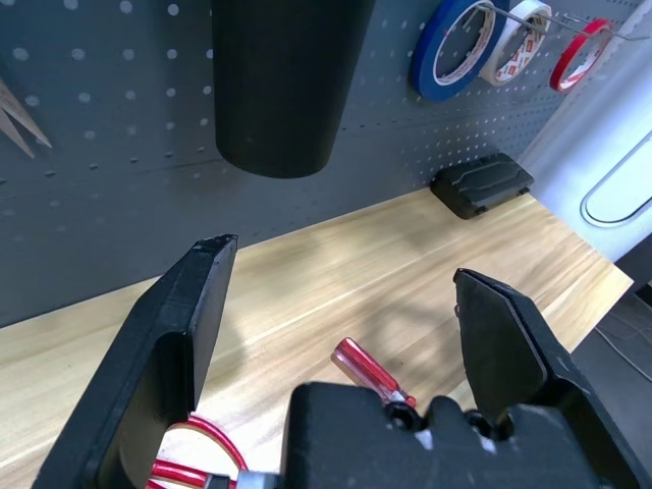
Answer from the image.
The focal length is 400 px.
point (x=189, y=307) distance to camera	8 cm
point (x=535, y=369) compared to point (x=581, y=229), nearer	point (x=535, y=369)
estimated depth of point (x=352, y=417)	6 cm
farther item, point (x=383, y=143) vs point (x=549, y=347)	point (x=383, y=143)
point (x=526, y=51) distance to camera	46 cm
